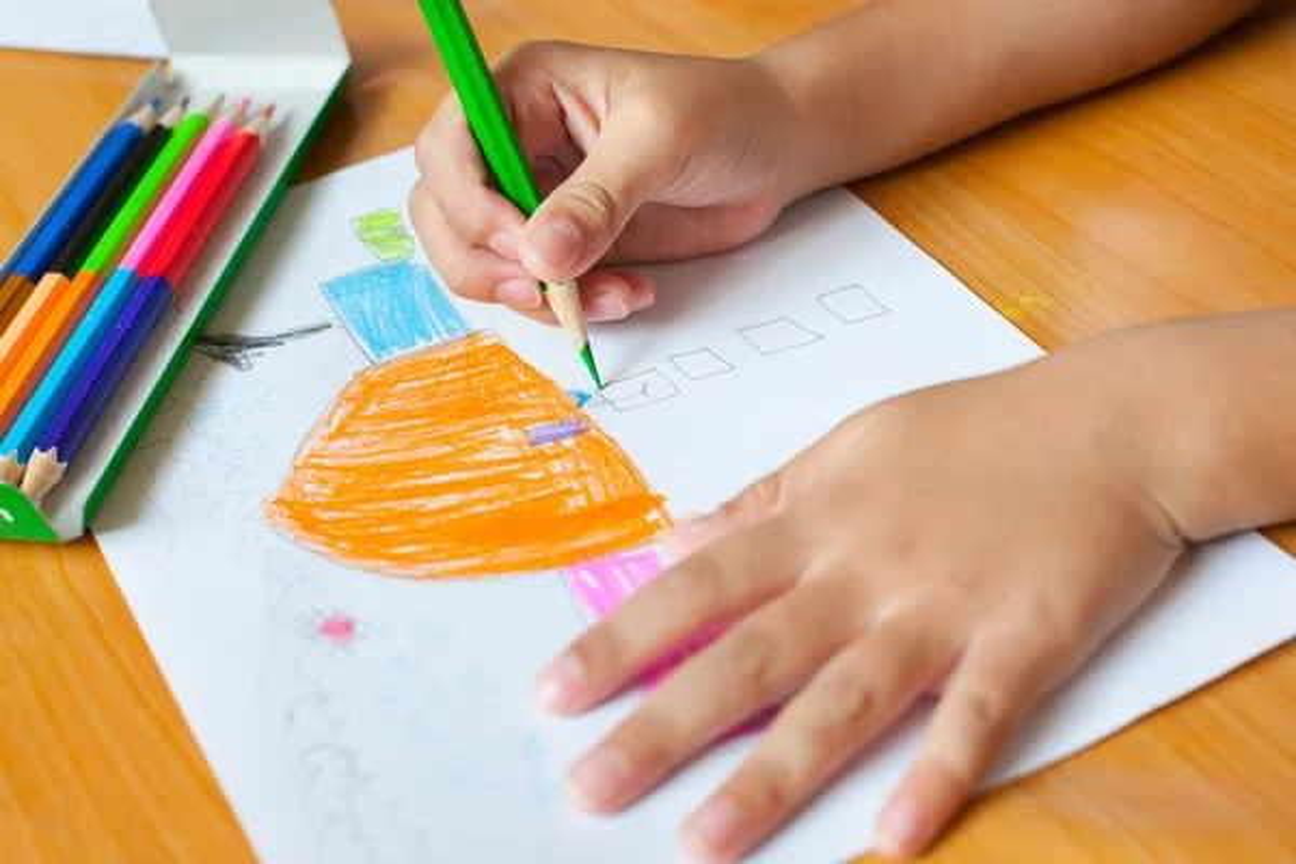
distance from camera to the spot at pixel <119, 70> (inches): 26.7
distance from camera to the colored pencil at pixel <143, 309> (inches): 21.7
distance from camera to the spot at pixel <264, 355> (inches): 21.8
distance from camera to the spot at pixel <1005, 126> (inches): 23.7
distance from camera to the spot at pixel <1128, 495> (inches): 18.5
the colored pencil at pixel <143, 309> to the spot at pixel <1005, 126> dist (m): 0.239
